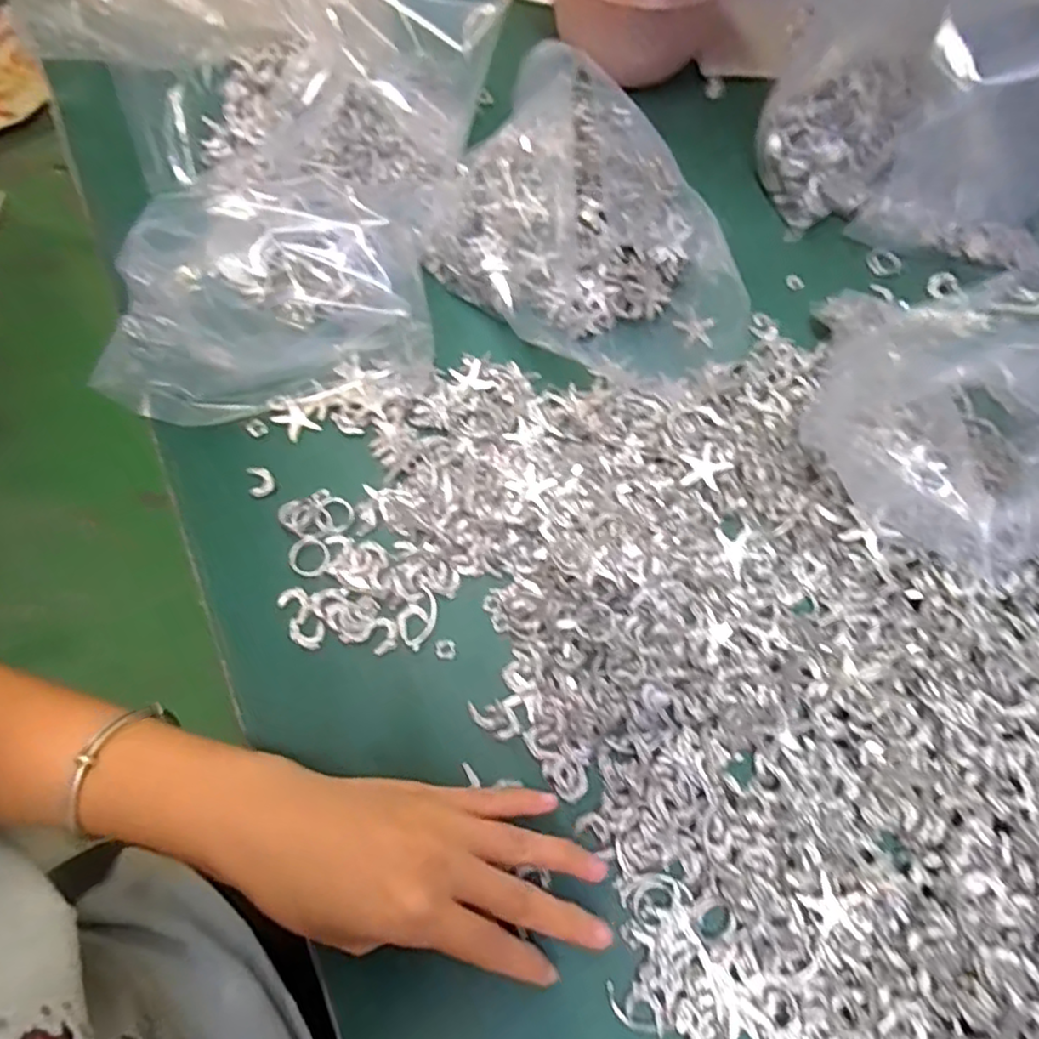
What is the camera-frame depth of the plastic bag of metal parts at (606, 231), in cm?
41.6
